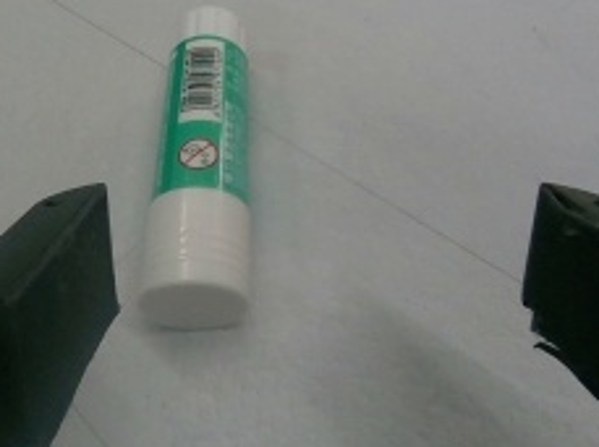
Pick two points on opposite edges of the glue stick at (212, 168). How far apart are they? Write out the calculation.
True size ≈ 2.2 cm
Edge pixels: (159, 165), (247, 171)
Apparent size = √((247 - 159)² + (171 - 165)²) = 88 px
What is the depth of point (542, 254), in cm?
8.8
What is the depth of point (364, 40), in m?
0.197
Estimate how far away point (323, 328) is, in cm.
13.8
